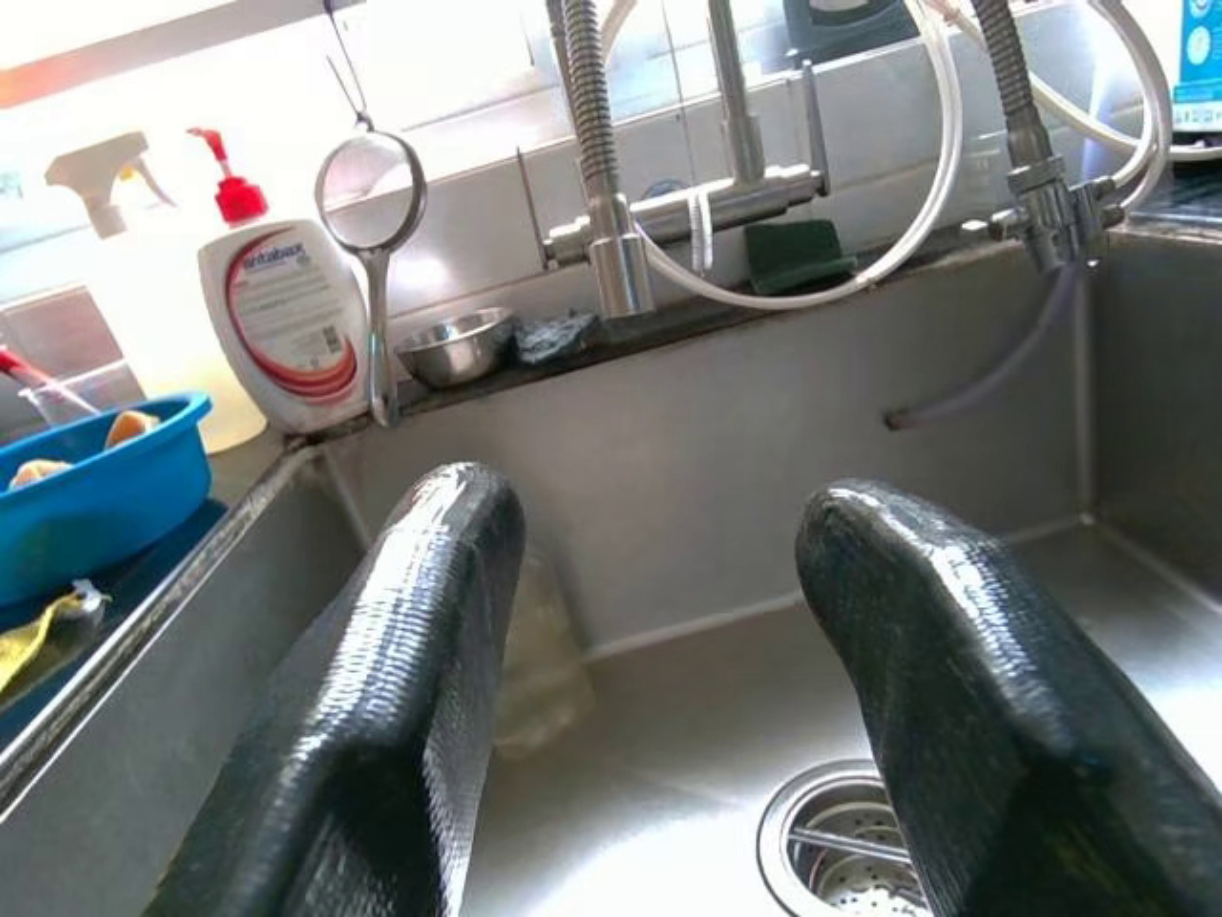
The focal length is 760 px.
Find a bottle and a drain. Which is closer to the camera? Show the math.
Bottle: pixel (287, 306), depth ≈ 48.2 cm
Drain: pixel (833, 858), depth ≈ 40.1 cm
Comparison: 40.1 < 48.2
Closer to the camera: drain
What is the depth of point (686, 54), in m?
0.510
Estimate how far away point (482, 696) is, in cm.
7.4
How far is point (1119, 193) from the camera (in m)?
0.395
